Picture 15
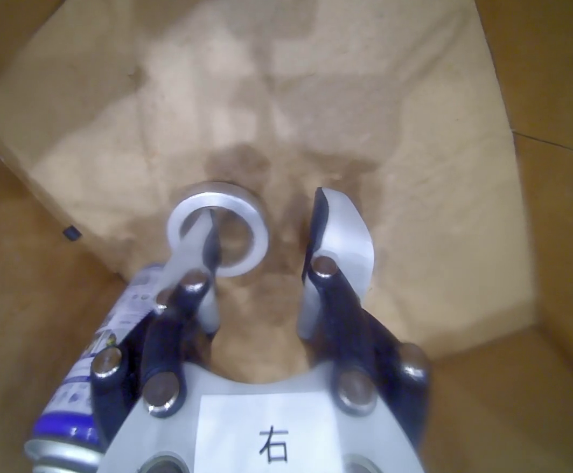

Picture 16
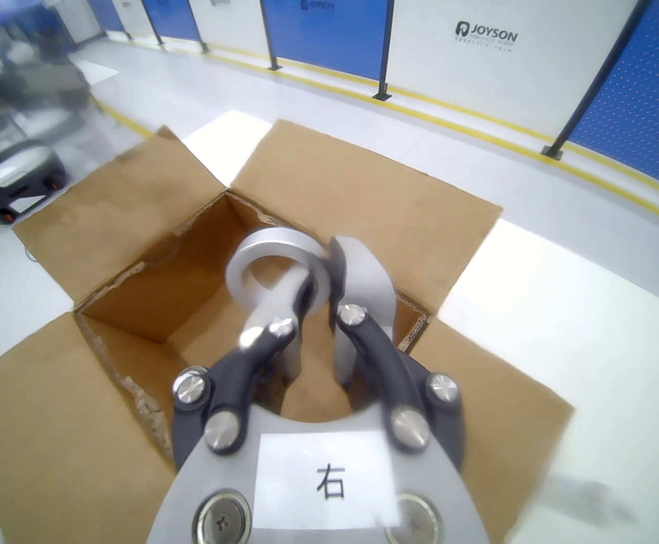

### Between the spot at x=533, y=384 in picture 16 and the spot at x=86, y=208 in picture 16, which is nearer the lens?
the spot at x=533, y=384 in picture 16

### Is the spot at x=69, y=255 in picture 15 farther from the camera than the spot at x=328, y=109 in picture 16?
no

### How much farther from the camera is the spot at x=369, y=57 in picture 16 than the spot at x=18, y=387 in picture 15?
202.1 centimetres

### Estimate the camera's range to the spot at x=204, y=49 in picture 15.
9.4 centimetres

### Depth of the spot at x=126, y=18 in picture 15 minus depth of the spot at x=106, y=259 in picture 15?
-6.1 centimetres

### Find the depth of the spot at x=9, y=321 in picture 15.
10.2 centimetres

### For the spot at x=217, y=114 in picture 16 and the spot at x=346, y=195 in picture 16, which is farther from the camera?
the spot at x=217, y=114 in picture 16

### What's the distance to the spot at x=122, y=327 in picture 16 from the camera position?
31.7 centimetres

